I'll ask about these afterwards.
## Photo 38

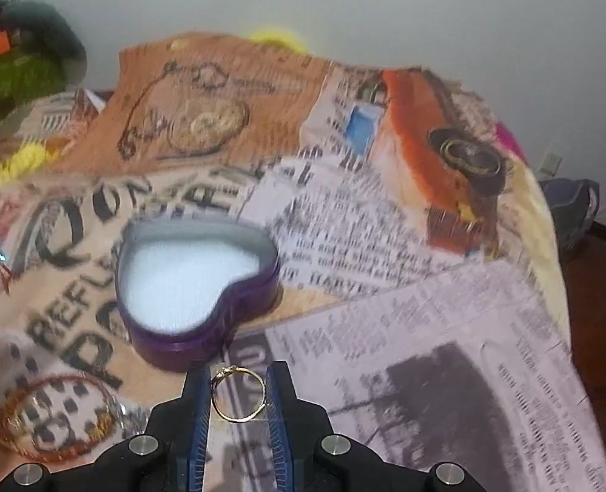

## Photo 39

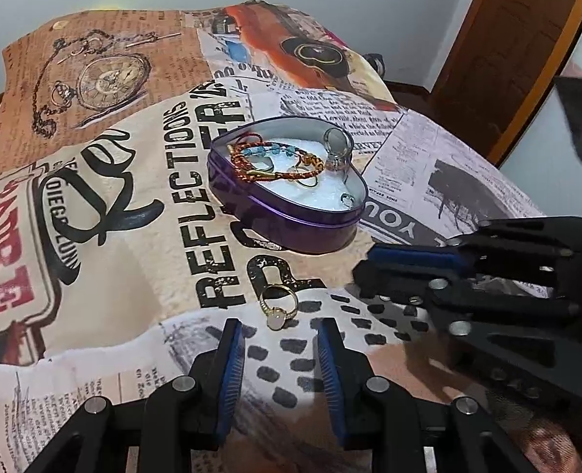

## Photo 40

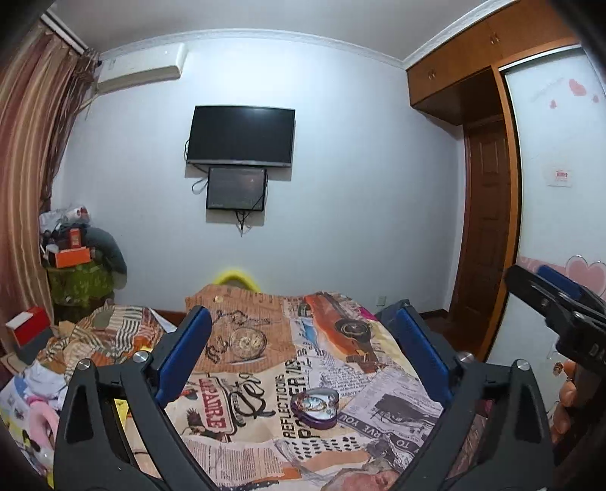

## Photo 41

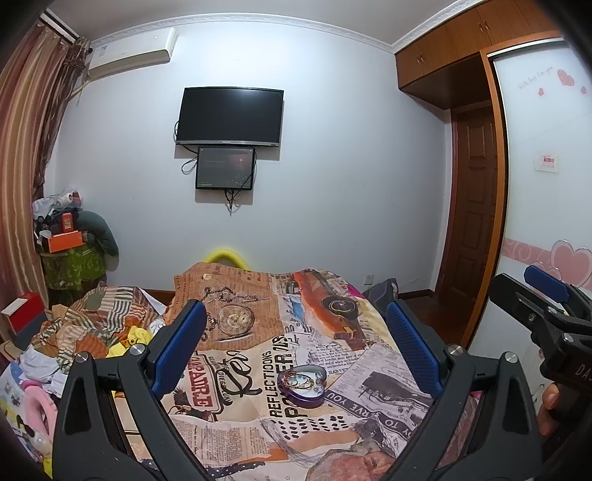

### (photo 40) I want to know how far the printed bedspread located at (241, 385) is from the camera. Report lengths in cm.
The printed bedspread located at (241, 385) sits about 46.4 centimeters away.

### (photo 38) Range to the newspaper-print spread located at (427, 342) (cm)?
I'd estimate 21.5 centimeters.

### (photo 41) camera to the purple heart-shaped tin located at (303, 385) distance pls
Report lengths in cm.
38.0 centimeters or so.

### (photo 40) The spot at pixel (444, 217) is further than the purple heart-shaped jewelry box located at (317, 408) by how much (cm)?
Depth difference is 157.8 centimeters.

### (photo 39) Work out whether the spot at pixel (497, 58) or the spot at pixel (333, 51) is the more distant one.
It would be the spot at pixel (497, 58).

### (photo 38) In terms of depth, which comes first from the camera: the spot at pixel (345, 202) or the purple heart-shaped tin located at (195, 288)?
The closer one is the purple heart-shaped tin located at (195, 288).

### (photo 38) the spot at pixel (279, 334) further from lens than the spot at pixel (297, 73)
no

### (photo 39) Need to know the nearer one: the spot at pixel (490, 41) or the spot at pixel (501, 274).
The spot at pixel (501, 274) is nearer.

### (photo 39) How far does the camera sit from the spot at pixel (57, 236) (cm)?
The spot at pixel (57, 236) sits about 16.1 centimeters away.

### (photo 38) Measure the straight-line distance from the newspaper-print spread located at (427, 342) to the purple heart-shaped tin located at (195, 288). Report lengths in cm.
They're about 14.3 centimeters apart.

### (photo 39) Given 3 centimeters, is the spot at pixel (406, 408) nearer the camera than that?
no

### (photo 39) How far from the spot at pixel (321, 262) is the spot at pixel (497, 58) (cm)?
Looks like 204.5 centimeters.

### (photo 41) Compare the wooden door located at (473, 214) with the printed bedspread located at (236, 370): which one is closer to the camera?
Closer: the printed bedspread

